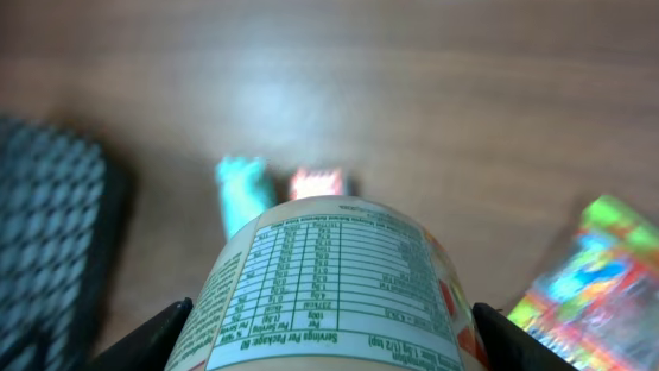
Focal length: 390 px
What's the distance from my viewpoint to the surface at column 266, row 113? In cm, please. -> roughly 45.4 cm
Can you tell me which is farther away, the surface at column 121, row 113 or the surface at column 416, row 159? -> the surface at column 121, row 113
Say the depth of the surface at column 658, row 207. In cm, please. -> roughly 31.6 cm
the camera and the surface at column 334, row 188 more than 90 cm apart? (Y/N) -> N
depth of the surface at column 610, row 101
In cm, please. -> roughly 33.0 cm
